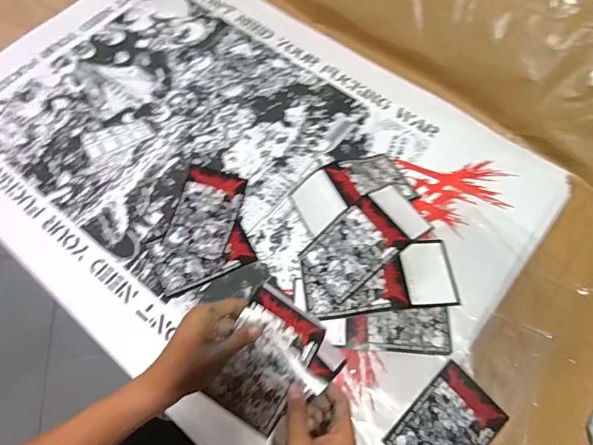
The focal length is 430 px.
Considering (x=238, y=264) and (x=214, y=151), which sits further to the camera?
(x=214, y=151)

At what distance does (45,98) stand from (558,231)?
88.6 centimetres

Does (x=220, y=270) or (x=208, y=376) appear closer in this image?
(x=208, y=376)

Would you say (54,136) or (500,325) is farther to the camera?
(54,136)

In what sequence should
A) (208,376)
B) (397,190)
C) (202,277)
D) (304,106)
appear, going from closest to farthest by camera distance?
1. (208,376)
2. (202,277)
3. (397,190)
4. (304,106)

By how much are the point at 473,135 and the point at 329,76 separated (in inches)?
10.64

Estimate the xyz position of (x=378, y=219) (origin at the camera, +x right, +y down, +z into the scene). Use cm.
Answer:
(11.4, -0.5, 61.1)

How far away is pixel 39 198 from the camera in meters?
0.653

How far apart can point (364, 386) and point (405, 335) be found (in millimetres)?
89

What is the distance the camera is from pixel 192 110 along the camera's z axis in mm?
737

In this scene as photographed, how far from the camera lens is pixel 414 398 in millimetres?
553

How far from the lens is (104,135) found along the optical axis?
2.321 feet

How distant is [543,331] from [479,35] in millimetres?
488

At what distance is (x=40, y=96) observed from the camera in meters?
0.738

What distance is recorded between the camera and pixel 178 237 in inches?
24.99

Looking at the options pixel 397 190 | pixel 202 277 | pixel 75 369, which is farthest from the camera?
pixel 75 369

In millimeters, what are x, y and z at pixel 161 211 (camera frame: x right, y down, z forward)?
(-210, -16, 653)

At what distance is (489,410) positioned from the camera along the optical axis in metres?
0.563

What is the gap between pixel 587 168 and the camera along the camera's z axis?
71.8 cm

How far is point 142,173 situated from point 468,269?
52.1 cm

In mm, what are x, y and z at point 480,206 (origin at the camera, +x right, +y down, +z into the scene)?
(287, -25, 683)

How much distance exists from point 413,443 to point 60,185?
633 mm

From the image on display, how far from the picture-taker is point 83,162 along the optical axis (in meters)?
0.686
